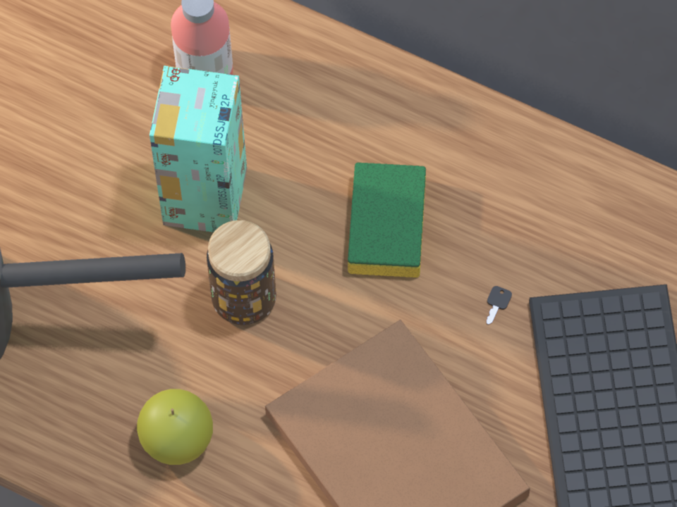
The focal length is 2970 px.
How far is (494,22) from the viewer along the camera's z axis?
3.247m

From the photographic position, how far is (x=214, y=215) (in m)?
2.784

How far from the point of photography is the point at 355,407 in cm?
271.9

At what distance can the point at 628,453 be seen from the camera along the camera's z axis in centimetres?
270.2

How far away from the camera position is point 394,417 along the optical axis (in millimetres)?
2714

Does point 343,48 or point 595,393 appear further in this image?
point 343,48

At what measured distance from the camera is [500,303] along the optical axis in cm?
278.2

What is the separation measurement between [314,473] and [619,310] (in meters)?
0.326

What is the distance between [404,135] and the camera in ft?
9.388

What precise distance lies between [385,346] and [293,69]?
0.317 metres

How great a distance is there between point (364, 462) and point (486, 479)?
0.367 ft

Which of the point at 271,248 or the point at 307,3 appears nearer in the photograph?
the point at 271,248

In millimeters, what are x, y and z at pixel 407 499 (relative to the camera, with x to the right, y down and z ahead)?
(62, 223, 2680)

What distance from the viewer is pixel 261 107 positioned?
2876 millimetres

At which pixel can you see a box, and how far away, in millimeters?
(198, 148), 2663 millimeters

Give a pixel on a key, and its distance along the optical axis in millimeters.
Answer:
(498, 301), 2783 millimeters

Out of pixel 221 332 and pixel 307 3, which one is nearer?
pixel 221 332

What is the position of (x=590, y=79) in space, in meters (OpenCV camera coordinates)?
(0.276, -0.191, 3.253)

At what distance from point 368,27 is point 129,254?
68.6 cm
